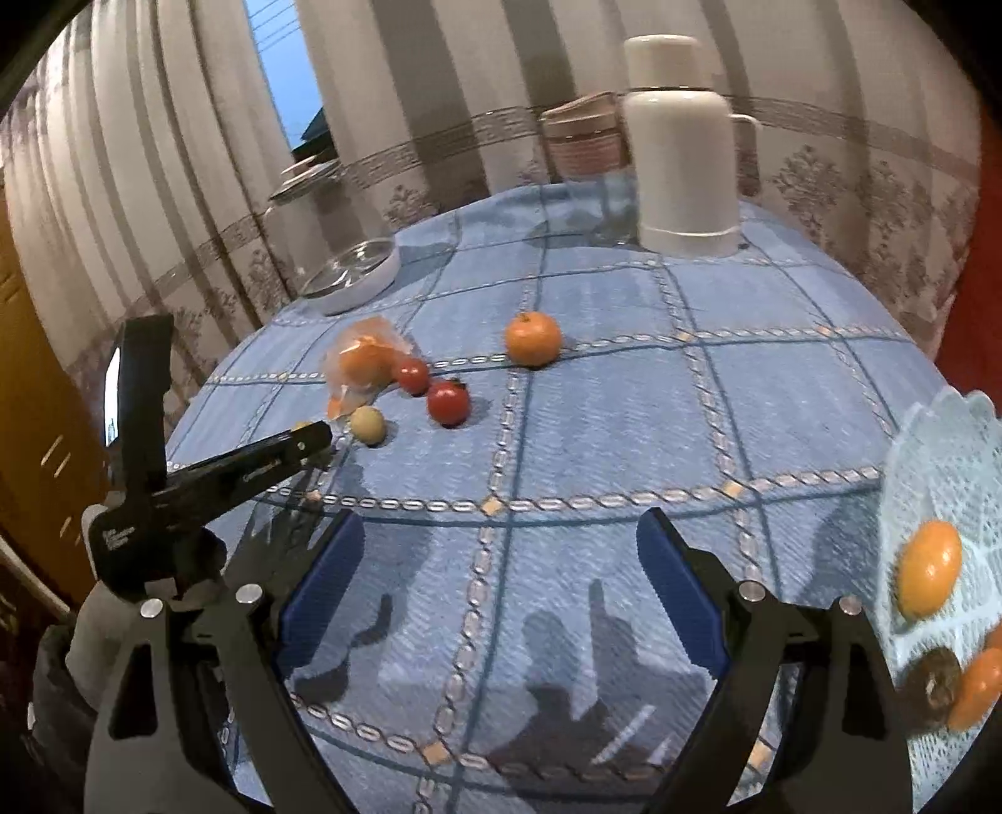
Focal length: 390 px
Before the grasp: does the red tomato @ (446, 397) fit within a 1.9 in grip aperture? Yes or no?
yes
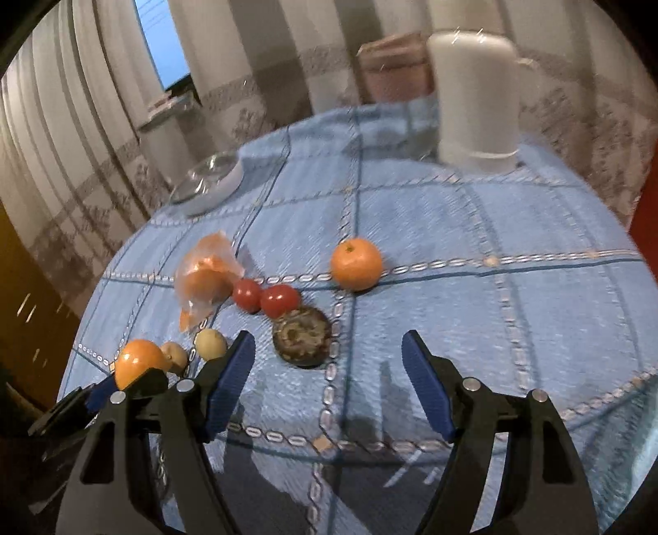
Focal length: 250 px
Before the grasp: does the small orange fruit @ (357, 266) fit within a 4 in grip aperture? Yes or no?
yes
